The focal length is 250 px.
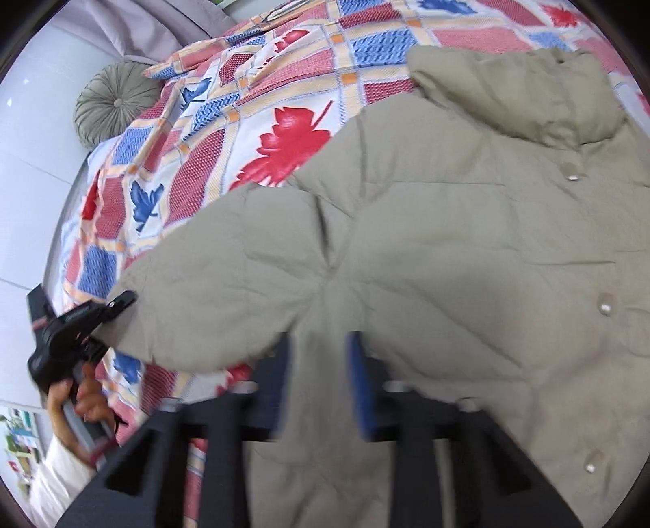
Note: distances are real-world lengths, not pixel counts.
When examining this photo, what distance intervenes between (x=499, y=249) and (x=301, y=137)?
9.15 inches

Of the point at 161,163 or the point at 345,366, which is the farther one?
the point at 161,163

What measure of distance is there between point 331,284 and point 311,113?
0.223m

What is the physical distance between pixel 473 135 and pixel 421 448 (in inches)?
7.72

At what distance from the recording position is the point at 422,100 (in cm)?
15.5

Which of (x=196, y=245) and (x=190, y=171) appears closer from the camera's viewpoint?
(x=196, y=245)

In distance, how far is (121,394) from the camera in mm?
323

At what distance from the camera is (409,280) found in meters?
0.140

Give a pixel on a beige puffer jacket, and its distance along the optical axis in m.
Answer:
(447, 244), 0.135 m

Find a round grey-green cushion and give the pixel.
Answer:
(116,102)

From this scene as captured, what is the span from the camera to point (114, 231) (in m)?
0.374

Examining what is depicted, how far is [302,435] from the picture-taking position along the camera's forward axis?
0.139 metres

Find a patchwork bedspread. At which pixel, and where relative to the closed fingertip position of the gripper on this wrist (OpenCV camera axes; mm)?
(195,171), offset (-181, -193, 181)

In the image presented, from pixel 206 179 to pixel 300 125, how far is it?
5.55 inches

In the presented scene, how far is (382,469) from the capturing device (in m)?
0.109

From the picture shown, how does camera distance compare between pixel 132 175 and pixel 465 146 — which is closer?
pixel 465 146

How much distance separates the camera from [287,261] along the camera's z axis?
17.2cm

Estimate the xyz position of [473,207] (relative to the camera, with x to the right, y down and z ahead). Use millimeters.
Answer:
(100, -45, 133)

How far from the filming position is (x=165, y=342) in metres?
0.209

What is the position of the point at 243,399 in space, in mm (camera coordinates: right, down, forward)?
(-25, 41, 75)
